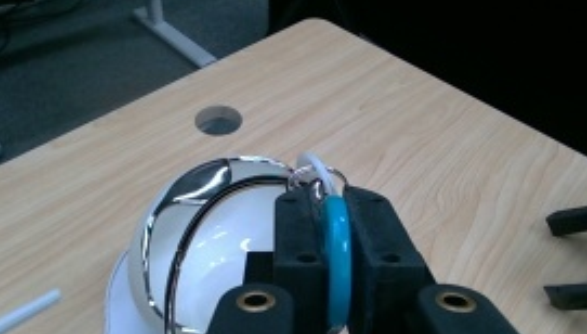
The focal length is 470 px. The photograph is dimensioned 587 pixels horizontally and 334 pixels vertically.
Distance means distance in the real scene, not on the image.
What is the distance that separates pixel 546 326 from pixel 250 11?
1.89 meters

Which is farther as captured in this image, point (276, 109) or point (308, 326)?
point (276, 109)

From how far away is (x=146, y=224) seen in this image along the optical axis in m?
0.26

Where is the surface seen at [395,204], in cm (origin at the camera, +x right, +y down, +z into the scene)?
(9.4, 3.6, 43.6)

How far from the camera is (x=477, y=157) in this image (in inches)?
19.40

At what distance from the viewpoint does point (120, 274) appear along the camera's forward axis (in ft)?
1.14

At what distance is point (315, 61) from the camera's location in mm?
591

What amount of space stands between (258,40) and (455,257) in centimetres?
162.2

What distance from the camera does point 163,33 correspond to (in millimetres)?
1778

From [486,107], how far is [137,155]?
0.39 metres

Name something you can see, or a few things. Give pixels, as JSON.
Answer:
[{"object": "shiny metal bowl", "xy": [196, 224]}]

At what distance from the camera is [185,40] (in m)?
1.77

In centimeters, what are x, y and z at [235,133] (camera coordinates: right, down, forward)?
(-6.1, -3.4, 48.8)

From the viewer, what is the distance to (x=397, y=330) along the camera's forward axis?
3.10 inches

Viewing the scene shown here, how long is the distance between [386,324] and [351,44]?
0.58 metres

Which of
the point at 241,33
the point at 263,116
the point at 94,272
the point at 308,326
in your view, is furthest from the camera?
the point at 241,33

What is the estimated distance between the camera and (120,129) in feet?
1.57
